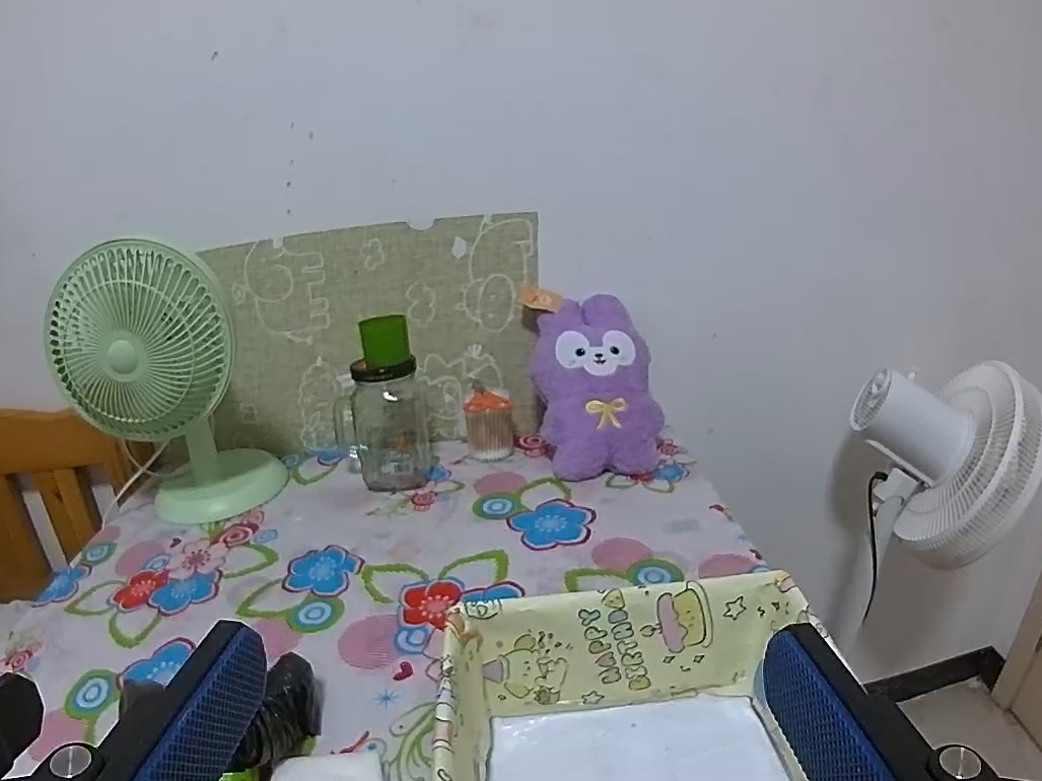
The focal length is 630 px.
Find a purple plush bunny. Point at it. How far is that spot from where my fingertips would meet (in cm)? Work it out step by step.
Where the fingertips would meet: at (518, 625), depth ≈ 12.9 cm
Purple plush bunny: at (588, 364), depth ≈ 68.0 cm
Ahead = object depth − fingertip depth = 68.0 − 12.9 = 55.1 cm
Right of the fingertips ≈ 8.2 cm
Down from the fingertips ≈ -13.4 cm
Total distance = √(ahead² + right² + down²) = √(55.1² + 8.2² + (-13.4)²) = 57.3 cm
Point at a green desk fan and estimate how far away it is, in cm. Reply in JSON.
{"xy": [138, 327], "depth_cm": 50.6}
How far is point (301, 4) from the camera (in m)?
0.582
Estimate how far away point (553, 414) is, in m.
0.688
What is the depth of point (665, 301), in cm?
76.0
